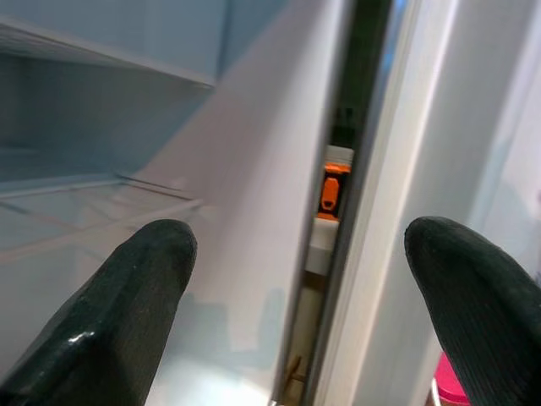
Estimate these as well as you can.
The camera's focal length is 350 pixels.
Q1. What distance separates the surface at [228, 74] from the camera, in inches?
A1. About 11.4 inches.

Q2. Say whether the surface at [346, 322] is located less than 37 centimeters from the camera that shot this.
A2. Yes.

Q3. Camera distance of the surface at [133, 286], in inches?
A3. About 2.5 inches.

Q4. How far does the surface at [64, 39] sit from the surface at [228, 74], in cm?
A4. About 14.1 centimeters.

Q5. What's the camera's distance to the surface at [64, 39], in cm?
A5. About 16.6 centimeters.

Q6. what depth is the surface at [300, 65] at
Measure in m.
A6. About 0.266 meters.

